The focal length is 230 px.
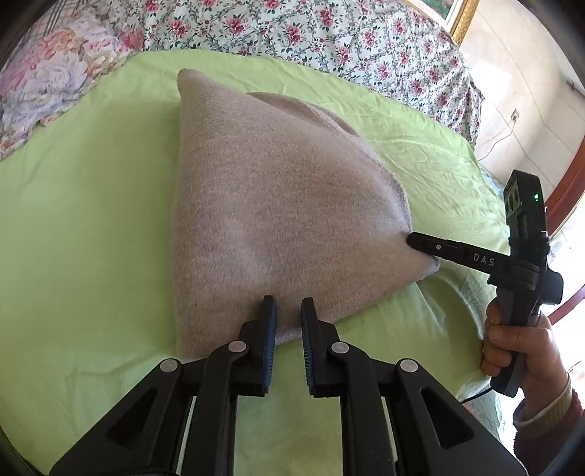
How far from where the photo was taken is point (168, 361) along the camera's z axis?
0.064 m

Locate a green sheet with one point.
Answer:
(91, 219)

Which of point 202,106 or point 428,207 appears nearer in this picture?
point 202,106

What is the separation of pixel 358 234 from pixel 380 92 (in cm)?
62.9

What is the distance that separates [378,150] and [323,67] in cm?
30.6

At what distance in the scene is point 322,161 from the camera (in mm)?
159

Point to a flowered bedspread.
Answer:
[292,33]

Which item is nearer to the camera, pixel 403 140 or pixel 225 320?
pixel 225 320

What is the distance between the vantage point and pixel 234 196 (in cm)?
11.6

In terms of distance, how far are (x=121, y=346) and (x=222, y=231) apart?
0.289 feet

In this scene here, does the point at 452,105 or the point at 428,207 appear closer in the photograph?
the point at 428,207

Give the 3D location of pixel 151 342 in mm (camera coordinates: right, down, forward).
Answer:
(-74, 53, 98)

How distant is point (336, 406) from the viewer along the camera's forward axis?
0.110 metres

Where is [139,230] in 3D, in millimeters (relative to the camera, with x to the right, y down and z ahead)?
(-102, -11, 131)

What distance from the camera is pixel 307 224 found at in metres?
0.134

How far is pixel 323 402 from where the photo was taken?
110 millimetres

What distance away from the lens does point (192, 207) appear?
0.106 m

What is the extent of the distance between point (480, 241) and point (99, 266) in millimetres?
475

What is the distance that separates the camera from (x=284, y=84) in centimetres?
38.8
